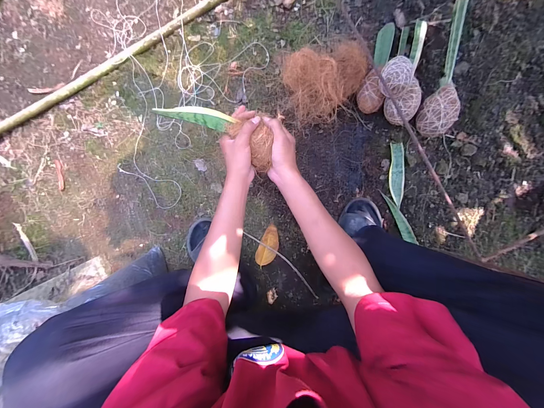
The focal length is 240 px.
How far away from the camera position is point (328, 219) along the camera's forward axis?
40.1 centimetres

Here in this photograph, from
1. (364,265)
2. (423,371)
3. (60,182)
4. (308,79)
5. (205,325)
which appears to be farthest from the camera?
(60,182)

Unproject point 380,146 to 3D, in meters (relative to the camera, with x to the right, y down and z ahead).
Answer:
(0.285, -0.151, 0.618)

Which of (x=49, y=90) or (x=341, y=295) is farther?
(x=49, y=90)

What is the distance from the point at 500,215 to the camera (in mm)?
603

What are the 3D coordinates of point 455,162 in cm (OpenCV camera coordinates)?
(47.1, -10.6, 60.2)

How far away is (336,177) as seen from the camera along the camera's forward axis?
0.58m

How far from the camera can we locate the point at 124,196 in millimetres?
662

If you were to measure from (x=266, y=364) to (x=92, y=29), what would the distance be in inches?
36.07

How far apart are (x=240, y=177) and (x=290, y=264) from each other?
1.110ft

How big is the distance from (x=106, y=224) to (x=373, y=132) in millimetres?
781

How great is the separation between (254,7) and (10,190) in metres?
0.86

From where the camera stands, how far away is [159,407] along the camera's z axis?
21.0cm

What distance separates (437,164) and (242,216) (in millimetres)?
527

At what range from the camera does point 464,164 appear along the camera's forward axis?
59.8 centimetres

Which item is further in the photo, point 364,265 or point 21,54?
point 21,54

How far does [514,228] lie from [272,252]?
0.64m

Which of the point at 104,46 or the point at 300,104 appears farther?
the point at 104,46

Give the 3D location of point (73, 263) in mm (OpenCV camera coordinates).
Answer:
(-565, 170, 669)

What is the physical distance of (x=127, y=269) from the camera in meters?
0.57

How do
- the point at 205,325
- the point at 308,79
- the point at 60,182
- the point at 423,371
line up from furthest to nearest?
1. the point at 60,182
2. the point at 308,79
3. the point at 205,325
4. the point at 423,371

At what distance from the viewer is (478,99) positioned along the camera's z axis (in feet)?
1.96

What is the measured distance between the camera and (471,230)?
0.61 metres
